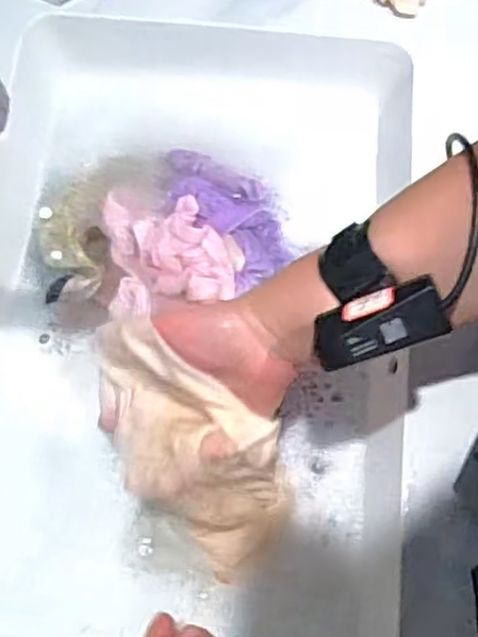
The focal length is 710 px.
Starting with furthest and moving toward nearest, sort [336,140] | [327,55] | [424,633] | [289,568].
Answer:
[336,140] → [327,55] → [289,568] → [424,633]

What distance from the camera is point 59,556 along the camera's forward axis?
21.77 inches

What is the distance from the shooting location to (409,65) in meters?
0.632

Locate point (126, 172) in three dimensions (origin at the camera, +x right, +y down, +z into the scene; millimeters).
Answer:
(-98, -131, 659)

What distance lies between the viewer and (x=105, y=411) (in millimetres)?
514

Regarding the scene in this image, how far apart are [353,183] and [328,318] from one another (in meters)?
0.386

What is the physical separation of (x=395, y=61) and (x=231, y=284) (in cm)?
25.2

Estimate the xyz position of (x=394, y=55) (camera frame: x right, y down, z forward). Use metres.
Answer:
(0.140, -0.234, 0.626)

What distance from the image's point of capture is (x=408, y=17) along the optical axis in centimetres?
62.2

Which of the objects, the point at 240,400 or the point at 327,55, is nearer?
the point at 240,400

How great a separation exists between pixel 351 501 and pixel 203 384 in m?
0.168

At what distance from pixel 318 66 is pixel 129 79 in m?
0.178

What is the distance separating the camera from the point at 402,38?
620 millimetres

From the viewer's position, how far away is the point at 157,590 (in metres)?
0.544

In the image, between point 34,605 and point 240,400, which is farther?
point 34,605

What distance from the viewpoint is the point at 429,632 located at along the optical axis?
46.5 centimetres

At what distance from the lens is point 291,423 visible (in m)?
0.570

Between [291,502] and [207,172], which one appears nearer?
[291,502]

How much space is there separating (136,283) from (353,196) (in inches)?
10.33

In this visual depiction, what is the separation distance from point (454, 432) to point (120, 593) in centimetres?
27.8

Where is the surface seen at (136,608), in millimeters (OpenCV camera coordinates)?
(-74, 218, 538)

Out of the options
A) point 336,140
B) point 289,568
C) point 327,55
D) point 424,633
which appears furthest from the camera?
point 336,140

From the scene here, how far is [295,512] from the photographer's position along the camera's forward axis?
545 millimetres
